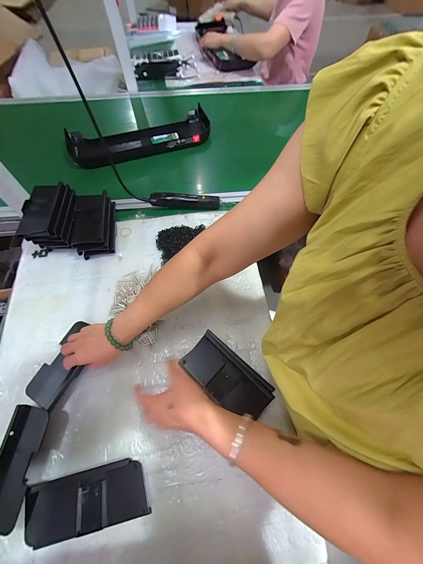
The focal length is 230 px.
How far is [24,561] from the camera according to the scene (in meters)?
0.345

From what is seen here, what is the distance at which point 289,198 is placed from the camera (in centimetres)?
24.4

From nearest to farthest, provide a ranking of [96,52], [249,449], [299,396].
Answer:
[249,449]
[299,396]
[96,52]

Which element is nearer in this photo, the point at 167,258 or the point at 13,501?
the point at 13,501

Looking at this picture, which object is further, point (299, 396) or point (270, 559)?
point (270, 559)

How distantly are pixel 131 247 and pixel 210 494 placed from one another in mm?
535

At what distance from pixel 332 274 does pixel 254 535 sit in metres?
0.435

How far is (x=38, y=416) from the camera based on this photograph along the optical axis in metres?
0.404

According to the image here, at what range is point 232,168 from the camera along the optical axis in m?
0.858

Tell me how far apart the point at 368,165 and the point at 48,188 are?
70.6 cm

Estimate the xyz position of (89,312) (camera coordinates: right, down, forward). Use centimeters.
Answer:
(-27.4, 6.8, 52.2)

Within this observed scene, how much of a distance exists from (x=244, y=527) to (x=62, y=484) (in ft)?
0.958

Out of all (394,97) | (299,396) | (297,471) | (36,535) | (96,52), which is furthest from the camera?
(96,52)

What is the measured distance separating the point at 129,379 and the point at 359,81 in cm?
52.5

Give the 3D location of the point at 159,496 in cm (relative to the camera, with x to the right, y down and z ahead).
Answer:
(-8.4, 34.5, 37.5)

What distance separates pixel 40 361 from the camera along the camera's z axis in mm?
471

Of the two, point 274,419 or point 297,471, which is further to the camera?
point 274,419

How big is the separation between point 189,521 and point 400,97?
566 mm

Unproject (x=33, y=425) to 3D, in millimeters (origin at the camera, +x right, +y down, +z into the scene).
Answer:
(-305, 245, 398)

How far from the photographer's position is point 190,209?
0.674 metres

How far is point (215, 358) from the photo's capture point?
0.448 meters

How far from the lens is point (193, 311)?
0.527 m

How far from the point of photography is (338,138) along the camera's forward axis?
0.186 m
